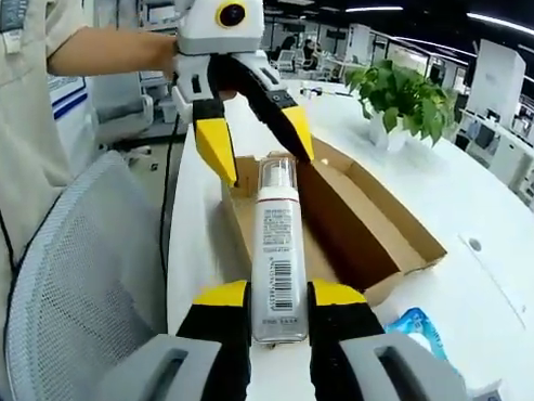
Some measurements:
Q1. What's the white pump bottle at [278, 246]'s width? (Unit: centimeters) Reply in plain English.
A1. To fit around the white pump bottle at [278, 246], the fingers should spread 2.7 cm.

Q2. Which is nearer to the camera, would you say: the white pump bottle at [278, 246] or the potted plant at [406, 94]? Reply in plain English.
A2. In this photo, of the white pump bottle at [278, 246] and the potted plant at [406, 94], the one closer to the camera is the white pump bottle.

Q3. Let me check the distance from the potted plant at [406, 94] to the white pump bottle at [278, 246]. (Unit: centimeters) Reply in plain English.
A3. Measured point to point, the potted plant at [406, 94] and the white pump bottle at [278, 246] are 63.4 cm apart.

